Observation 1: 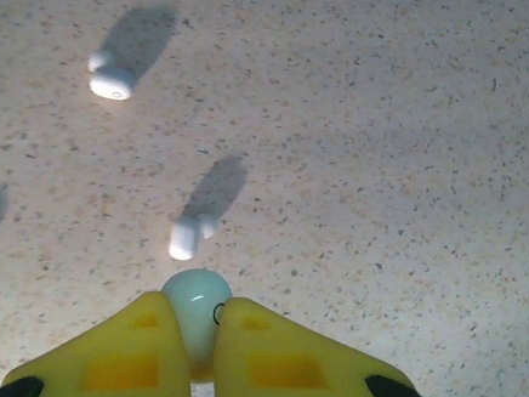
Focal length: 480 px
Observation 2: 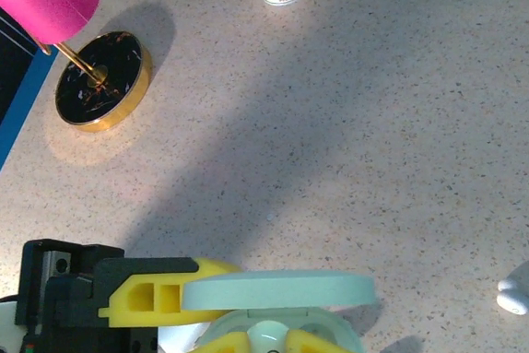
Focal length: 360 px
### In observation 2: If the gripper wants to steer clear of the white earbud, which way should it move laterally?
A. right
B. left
B

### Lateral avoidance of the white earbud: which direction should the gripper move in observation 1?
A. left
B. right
B

